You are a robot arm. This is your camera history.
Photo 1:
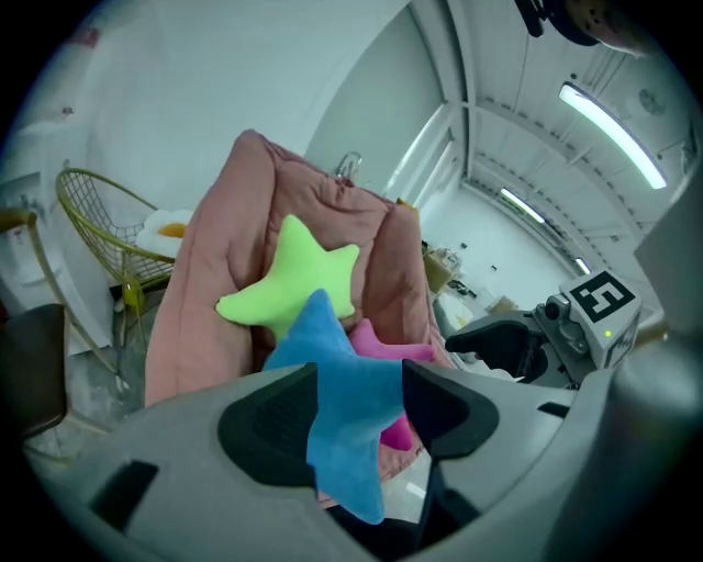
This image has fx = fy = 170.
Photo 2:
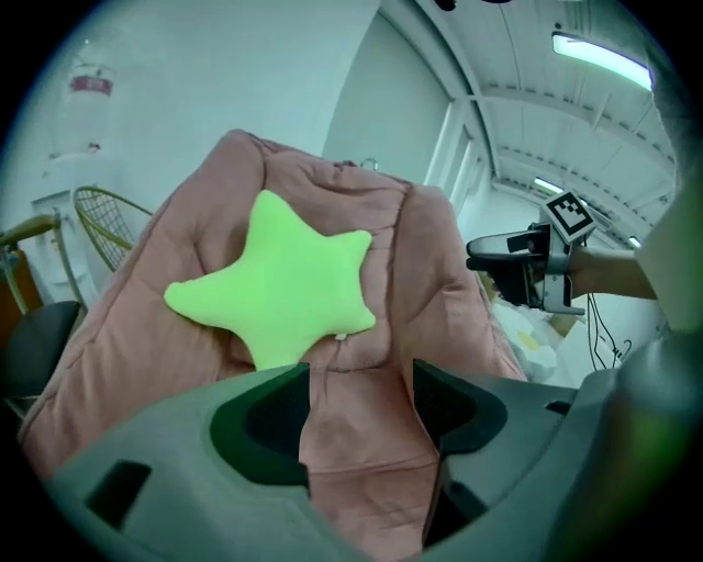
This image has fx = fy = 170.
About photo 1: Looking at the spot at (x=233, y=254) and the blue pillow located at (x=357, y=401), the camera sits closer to the blue pillow located at (x=357, y=401).
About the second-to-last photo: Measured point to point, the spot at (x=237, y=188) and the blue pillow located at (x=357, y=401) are 41 cm apart.
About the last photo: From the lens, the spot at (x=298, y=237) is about 25 cm away.
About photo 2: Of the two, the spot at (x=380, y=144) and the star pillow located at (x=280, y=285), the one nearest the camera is the star pillow located at (x=280, y=285).
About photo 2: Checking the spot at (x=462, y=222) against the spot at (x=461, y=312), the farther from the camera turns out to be the spot at (x=462, y=222).
